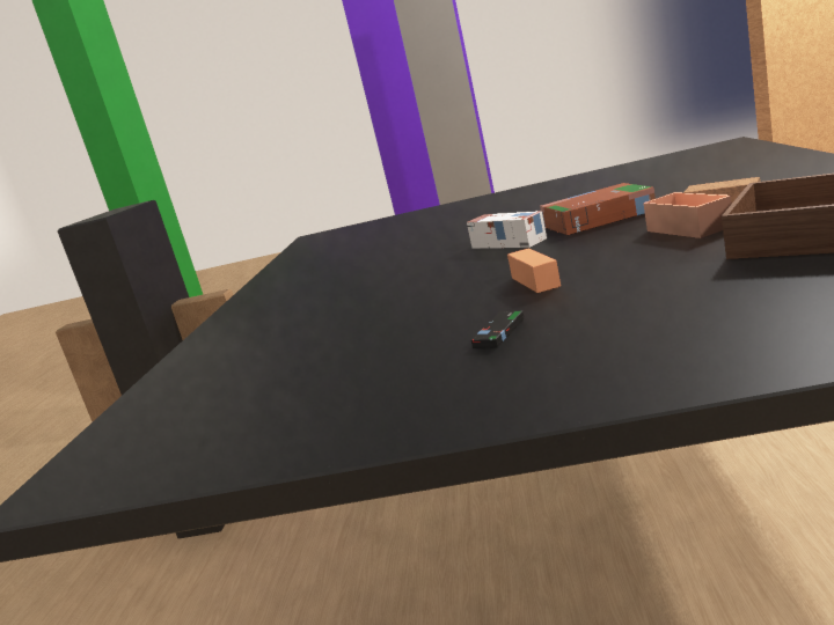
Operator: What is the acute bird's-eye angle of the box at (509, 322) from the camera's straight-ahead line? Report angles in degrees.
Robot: 33
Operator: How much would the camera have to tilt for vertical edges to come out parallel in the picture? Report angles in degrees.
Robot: 17
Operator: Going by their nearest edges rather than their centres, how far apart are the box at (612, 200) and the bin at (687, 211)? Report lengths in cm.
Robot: 9.2
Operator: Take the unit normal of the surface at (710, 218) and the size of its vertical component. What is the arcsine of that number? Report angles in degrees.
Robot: 0
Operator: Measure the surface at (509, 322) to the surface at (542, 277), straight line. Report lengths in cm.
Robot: 12.2
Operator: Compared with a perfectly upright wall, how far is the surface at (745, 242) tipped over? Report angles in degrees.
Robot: 0
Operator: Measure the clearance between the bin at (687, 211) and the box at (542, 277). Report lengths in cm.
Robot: 18.8
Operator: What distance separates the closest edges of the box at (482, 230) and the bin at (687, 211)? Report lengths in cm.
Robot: 15.4
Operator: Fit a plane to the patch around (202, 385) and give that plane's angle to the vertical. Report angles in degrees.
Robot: 90
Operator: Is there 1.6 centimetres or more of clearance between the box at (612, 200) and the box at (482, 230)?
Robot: Yes.
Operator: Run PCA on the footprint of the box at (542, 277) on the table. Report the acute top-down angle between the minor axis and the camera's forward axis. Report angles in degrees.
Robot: 78
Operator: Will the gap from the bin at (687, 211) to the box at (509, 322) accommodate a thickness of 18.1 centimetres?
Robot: Yes.
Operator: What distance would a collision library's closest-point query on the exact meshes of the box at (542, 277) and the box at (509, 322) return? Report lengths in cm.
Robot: 8.2
